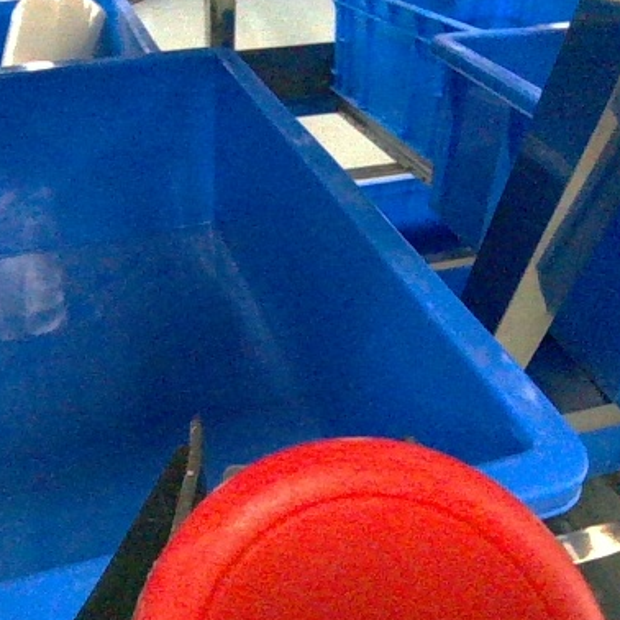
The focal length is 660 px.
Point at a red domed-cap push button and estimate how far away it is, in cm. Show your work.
Location: (364, 571)
Opposite edges: (153, 571), (576, 571)
Span in pixels = 576 - 153 = 423 px
Physical span ≈ 3.9 cm
Depth = focal length * physical span / span in pixels = 660 * 3.9 / 423 = 6.1 cm
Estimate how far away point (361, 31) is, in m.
0.924
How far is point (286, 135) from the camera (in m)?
0.429
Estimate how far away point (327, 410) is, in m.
0.436
